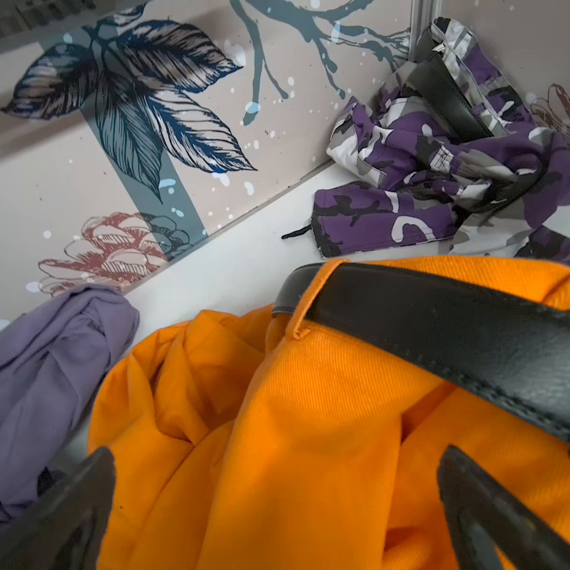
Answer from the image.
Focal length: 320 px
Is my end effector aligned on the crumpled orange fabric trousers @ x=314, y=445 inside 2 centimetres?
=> No.
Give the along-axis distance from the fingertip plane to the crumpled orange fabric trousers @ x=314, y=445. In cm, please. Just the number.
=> 3.5
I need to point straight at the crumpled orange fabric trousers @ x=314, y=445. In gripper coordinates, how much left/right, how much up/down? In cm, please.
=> right 1.8, down 4.1
